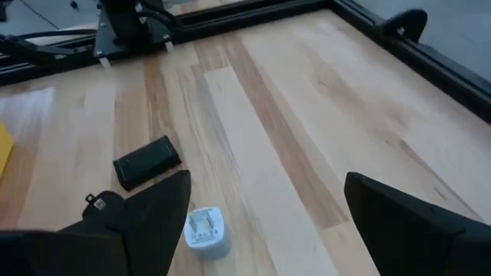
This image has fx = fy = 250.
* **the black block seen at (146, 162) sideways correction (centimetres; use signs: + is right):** -11.4
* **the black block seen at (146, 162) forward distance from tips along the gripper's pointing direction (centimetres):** 13.5
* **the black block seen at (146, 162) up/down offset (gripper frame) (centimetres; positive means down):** 5.6
